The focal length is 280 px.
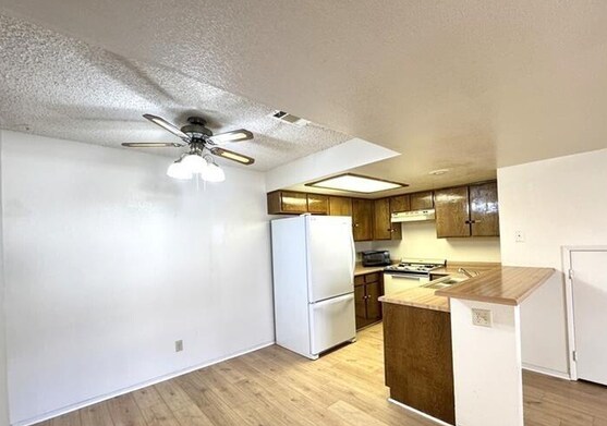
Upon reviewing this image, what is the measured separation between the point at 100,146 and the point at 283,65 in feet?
7.97

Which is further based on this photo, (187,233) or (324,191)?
(324,191)

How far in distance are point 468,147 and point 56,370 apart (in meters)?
3.83

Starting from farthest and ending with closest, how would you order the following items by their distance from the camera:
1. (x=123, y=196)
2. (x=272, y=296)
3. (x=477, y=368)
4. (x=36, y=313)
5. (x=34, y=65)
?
1. (x=272, y=296)
2. (x=123, y=196)
3. (x=36, y=313)
4. (x=477, y=368)
5. (x=34, y=65)

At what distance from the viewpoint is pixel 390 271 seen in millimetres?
4369

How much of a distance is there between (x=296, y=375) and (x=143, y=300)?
1.73m

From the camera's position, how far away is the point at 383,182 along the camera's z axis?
3.47 metres

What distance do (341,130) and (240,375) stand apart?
2682 mm

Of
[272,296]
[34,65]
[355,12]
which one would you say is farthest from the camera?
[272,296]

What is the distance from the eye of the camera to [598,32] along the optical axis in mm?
928

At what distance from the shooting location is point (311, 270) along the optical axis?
3.33m

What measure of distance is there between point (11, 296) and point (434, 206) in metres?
4.68

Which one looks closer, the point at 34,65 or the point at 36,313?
the point at 34,65

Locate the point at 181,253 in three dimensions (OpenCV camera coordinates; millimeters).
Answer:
(-1331, 446, 3125)

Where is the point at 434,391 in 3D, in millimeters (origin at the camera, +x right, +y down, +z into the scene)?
(989, 1346, 2052)

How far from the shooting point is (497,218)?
347 centimetres

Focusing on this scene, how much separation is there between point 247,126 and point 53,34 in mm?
1219

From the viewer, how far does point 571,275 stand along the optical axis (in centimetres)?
241

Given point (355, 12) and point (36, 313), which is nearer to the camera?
point (355, 12)

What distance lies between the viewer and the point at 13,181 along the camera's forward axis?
7.62ft

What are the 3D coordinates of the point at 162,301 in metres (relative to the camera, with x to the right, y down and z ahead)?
(-1.46, 0.92, 2.97)

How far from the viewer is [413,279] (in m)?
4.08

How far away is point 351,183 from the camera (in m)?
3.47
